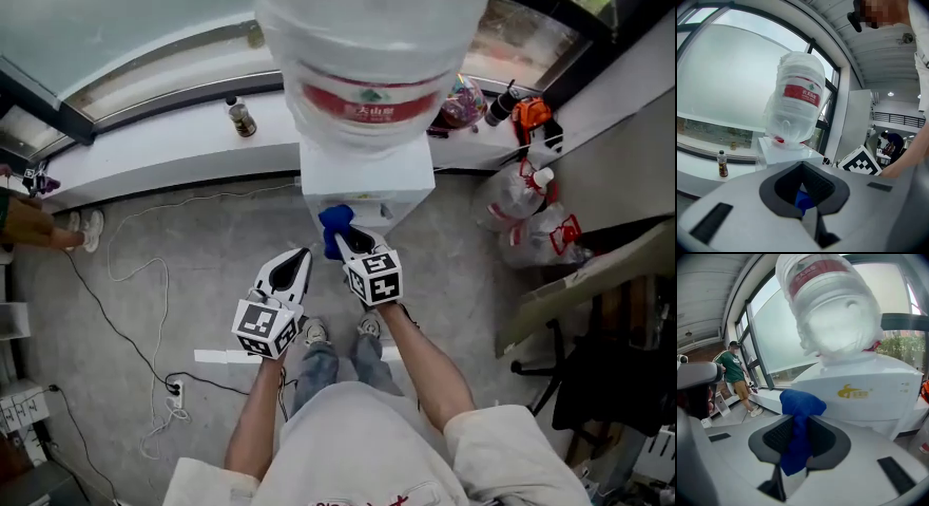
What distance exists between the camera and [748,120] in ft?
2.344

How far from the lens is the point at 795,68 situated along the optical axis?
0.268 m

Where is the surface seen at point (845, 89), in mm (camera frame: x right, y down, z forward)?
(871, -749, 1308)

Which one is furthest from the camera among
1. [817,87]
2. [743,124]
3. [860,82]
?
[860,82]

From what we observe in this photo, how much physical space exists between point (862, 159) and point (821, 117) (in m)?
1.537

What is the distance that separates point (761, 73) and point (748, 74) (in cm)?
15.4

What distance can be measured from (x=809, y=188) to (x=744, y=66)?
111.4cm

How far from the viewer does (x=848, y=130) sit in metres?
1.172

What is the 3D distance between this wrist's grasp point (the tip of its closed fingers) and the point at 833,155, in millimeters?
1396

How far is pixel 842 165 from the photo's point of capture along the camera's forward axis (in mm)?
122

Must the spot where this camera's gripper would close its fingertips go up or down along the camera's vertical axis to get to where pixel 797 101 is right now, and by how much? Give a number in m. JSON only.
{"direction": "up", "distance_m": 0.149}

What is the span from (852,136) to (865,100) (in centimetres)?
66.0

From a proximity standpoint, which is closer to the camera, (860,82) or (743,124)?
(743,124)

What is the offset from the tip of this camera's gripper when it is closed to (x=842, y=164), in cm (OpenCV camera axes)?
(6.8, 2.0, 1.2)

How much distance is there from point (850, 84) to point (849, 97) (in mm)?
339

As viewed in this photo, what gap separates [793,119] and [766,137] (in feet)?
0.782

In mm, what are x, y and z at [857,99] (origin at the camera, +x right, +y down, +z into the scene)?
(972, -465, 1102)

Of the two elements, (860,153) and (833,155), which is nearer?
(860,153)

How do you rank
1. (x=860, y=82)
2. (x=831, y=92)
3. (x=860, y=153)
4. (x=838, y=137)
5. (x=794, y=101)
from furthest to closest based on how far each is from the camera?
1. (x=860, y=82)
2. (x=831, y=92)
3. (x=838, y=137)
4. (x=794, y=101)
5. (x=860, y=153)

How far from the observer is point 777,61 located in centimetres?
76.3

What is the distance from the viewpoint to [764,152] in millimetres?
251

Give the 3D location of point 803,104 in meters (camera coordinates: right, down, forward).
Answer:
(0.001, -0.087, 0.287)

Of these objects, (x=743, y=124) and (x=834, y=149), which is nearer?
(x=743, y=124)

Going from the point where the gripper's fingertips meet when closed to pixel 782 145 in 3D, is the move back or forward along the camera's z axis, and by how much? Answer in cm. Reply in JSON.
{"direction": "forward", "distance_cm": 20.8}

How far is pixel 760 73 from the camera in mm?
689

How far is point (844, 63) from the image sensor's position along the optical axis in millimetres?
1297

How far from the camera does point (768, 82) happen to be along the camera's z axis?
0.768 m
